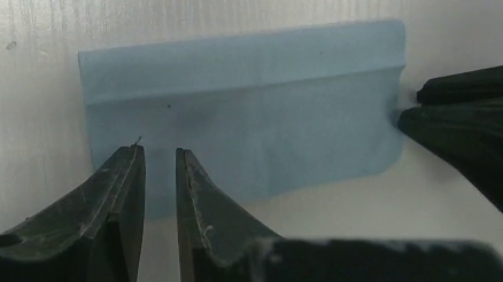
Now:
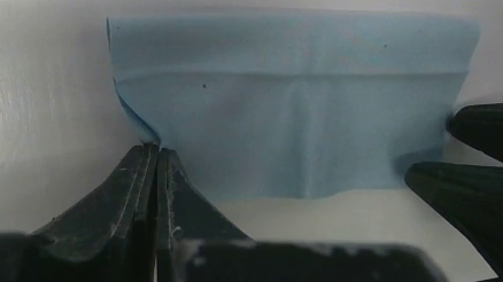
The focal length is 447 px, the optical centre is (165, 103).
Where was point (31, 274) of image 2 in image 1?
on the gripper
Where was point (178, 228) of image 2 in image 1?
on the gripper
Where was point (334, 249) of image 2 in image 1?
on the gripper
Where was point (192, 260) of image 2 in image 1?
on the gripper
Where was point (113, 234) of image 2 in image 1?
on the gripper
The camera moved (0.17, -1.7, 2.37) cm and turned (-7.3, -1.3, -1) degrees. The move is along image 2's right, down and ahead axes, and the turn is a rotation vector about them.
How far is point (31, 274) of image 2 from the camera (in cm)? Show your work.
Match in image 1: it moves with the camera, so can't triangulate
Depth by eye ≈ 3.7 cm
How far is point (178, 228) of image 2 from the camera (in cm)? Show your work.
Match in image 1: it moves with the camera, so can't triangulate
Depth by eye ≈ 7.9 cm
